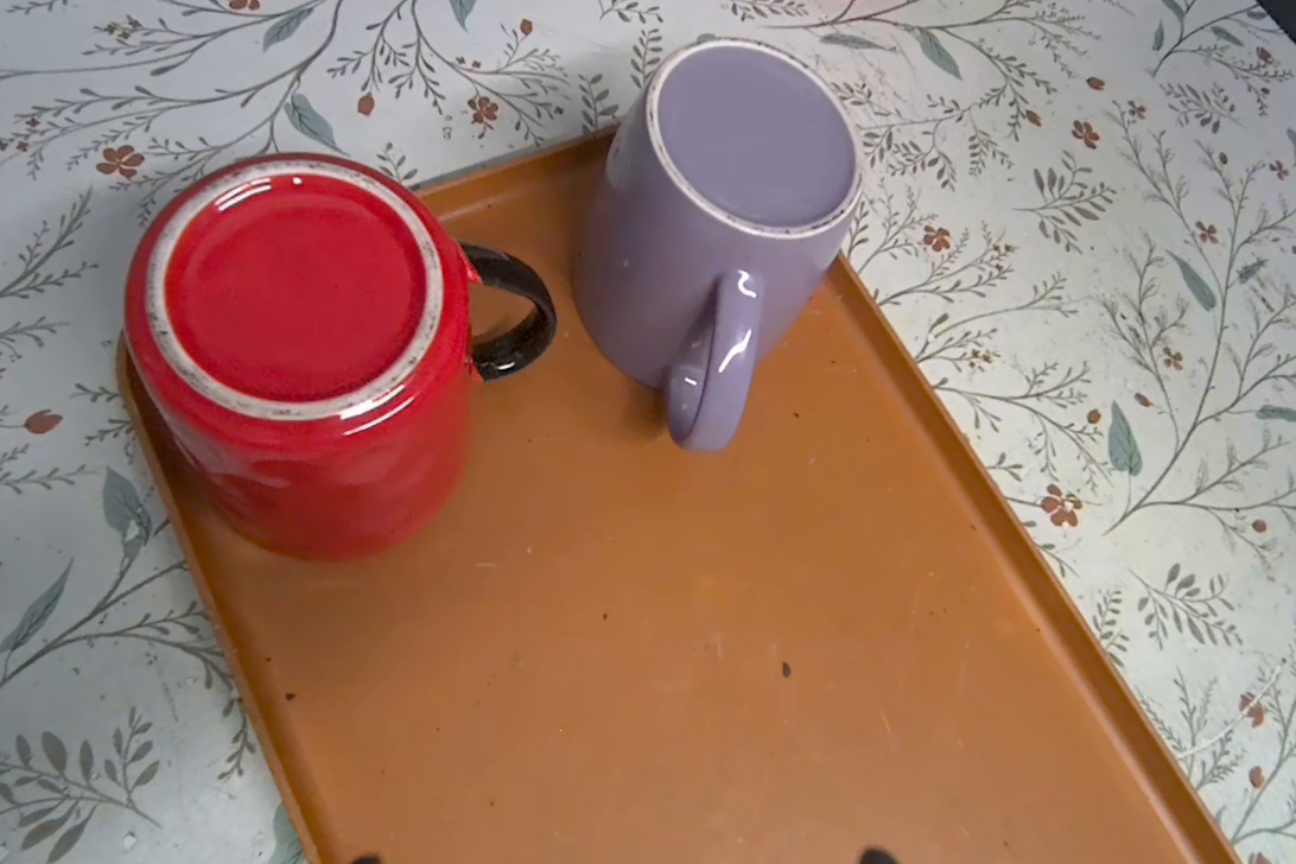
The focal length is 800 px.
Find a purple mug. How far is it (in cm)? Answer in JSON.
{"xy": [710, 224], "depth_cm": 23.6}
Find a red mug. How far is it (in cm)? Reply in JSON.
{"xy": [304, 361], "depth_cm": 19.4}
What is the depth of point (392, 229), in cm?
21.0
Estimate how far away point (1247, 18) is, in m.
0.498
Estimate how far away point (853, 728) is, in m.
0.280
